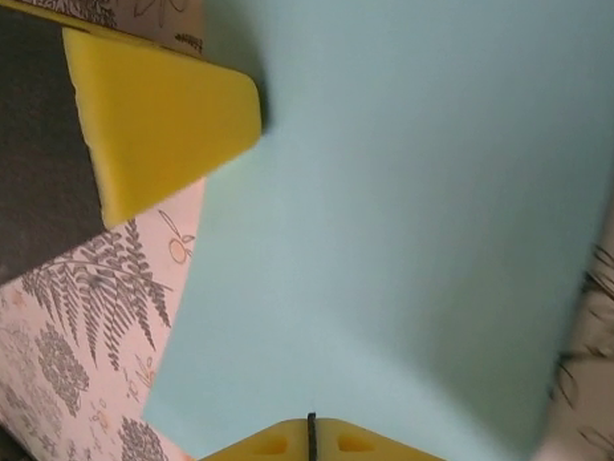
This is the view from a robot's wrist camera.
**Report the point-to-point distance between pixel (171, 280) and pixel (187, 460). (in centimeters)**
8.0 cm

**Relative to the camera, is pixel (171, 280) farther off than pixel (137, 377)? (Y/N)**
N

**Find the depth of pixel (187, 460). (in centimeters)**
19.9 cm

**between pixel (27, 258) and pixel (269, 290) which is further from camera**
pixel (269, 290)

